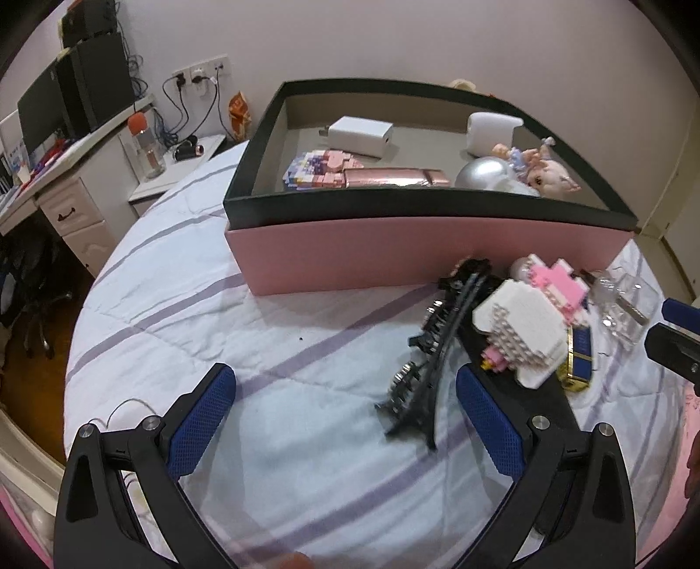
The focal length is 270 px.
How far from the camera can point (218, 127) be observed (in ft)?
2.96

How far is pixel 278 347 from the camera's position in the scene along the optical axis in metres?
0.12

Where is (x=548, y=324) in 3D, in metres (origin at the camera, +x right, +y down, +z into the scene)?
(0.081, 0.014, 0.083)

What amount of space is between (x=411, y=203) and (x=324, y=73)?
104.0 cm

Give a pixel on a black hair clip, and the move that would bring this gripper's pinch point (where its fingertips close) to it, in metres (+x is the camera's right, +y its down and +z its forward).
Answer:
(433, 350), offset (0.039, -0.008, -0.022)

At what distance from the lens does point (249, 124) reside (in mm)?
852

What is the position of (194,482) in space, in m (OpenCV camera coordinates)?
(-0.064, 0.083, 0.079)

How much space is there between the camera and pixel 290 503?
79mm

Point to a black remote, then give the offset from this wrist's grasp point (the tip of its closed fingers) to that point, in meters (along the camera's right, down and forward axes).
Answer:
(538, 394), offset (0.092, 0.015, -0.036)

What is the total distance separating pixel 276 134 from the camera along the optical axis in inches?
7.70

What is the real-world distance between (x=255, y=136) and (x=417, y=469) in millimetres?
191

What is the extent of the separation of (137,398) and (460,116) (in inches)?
15.79

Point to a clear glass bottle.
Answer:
[621,302]

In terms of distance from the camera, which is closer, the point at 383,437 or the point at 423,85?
the point at 383,437

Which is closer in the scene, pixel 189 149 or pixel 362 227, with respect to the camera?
pixel 362 227

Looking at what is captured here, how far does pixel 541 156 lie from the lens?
162 mm

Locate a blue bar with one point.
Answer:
(580, 357)

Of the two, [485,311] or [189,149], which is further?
[189,149]

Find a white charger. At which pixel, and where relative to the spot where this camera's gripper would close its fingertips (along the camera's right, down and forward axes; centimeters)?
(359, 136), offset (1.4, -16.4, 7.3)

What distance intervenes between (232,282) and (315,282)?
0.05 metres

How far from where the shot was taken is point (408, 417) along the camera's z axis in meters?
0.10

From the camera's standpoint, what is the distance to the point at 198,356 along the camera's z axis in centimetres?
11.5
